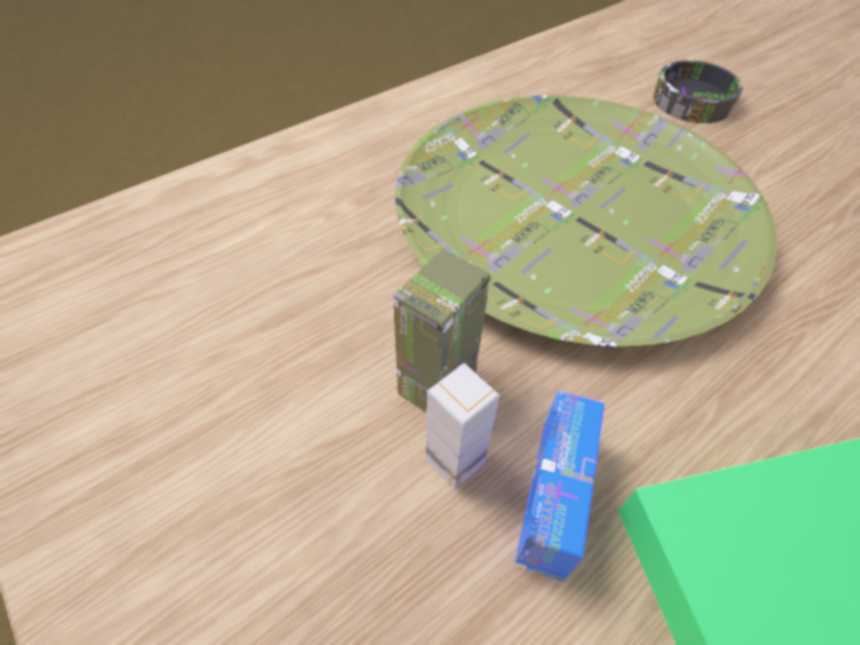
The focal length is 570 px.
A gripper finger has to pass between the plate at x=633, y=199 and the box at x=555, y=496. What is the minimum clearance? about 4 centimeters
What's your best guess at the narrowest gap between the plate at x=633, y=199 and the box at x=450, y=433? about 7 centimeters
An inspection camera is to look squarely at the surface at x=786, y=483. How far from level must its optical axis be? about 90°
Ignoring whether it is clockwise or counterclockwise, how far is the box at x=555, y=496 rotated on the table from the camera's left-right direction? about 72°
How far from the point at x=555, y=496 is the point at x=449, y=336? about 8 centimeters
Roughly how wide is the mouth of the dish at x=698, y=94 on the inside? about 6 centimeters
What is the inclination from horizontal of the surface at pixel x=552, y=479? about 0°
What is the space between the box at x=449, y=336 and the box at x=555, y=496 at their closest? about 5 centimeters
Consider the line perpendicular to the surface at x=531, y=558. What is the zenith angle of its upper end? about 90°
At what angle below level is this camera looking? about 52°
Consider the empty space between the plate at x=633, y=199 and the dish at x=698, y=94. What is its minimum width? about 4 centimeters
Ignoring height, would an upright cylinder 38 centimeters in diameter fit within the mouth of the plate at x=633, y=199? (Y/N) N
